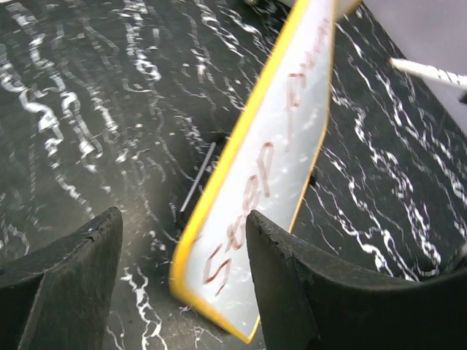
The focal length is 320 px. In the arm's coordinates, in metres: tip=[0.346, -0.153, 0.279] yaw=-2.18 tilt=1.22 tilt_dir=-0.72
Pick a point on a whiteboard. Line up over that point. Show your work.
Whiteboard: pixel (282, 168)
Going straight down, the gripper lands at: (124, 258)
Offset right in the picture ≈ 0.132 m
Offset up in the picture ≈ 0.077 m
Picture right, in the arm's axes = (cos(yaw), sin(yaw)) = (cos(-2.18), sin(-2.18)) = (-0.572, -0.820)
Picture up, in the arm's axes = (-sin(yaw), cos(yaw)) = (0.820, -0.572)
Move = offset right × picture right + offset up × picture up = 0.132 × (-0.572, -0.820) + 0.077 × (0.820, -0.572) = (-0.012, -0.152) m
Target = tip + move = (0.346, -0.153) + (-0.012, -0.152) = (0.334, -0.305) m
Distance to move = √((-0.012)² + (-0.152)²) = 0.152 m
Already lined up (within 0.02 m)? 0.152 ≥ 0.02, so no
